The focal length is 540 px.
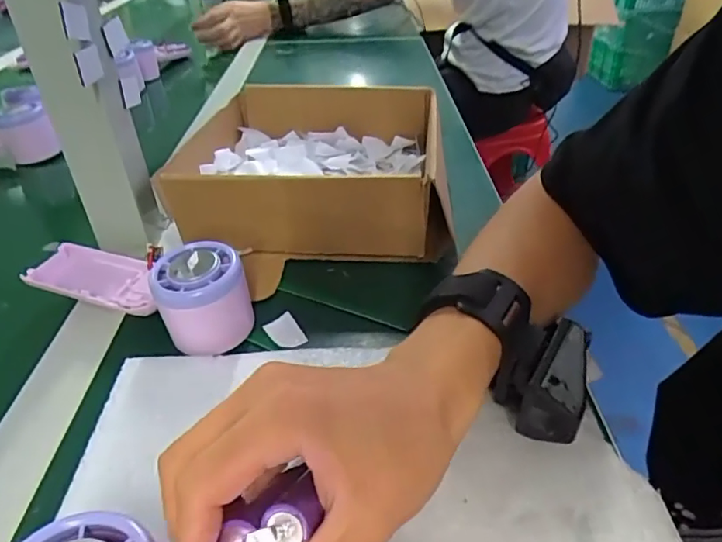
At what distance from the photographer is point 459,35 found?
128.1cm

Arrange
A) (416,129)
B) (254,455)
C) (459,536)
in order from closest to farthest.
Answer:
(254,455), (459,536), (416,129)

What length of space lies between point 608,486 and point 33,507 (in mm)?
279

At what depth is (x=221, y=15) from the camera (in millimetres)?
923

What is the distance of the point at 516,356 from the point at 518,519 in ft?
0.25

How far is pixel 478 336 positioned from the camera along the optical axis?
257 mm

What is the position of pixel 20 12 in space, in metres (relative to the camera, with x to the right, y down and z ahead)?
(-0.203, -0.154, 0.316)

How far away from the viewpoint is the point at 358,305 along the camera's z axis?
1.256 feet

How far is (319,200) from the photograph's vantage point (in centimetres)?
38.9

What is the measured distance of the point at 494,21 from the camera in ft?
3.87

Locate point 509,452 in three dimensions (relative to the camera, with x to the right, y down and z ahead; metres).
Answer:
(0.076, 0.092, 0.274)

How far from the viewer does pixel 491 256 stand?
13.25 inches

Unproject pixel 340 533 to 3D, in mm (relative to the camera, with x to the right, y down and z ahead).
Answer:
(-7, 89, 185)

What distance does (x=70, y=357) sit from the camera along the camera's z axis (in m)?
0.35

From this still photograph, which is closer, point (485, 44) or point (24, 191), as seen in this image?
point (24, 191)

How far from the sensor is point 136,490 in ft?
0.85

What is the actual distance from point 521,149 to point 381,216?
1.13 metres

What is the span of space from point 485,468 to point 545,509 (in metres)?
0.03

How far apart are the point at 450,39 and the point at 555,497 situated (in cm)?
129.0

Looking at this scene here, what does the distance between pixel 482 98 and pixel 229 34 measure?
0.64 m

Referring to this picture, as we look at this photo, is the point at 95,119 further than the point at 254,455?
Yes

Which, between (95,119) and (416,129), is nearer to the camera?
(95,119)

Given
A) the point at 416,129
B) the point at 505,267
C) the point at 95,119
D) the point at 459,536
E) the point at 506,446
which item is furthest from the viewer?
the point at 416,129
